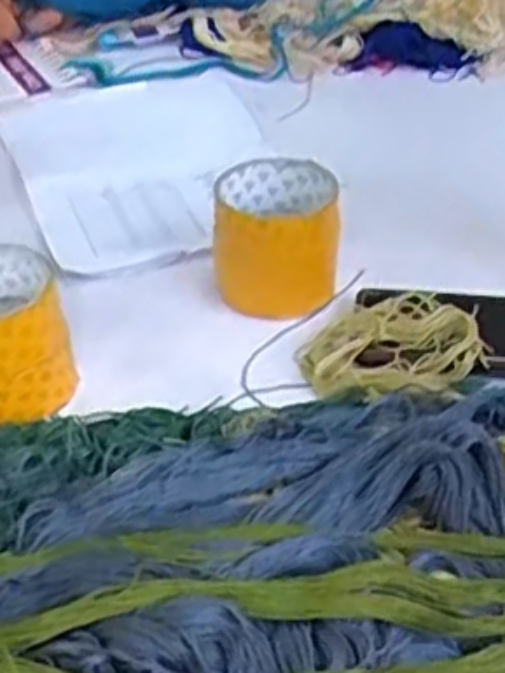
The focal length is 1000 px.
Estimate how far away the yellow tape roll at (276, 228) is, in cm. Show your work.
Opposite edges: (276, 157), (276, 320)
Physical span ≈ 11.2 cm
Span in the image = 320 - 157 = 163 px
Distance = focal length · physical span / span in the image = 1000 · 11.2 / 163 = 68.7 cm
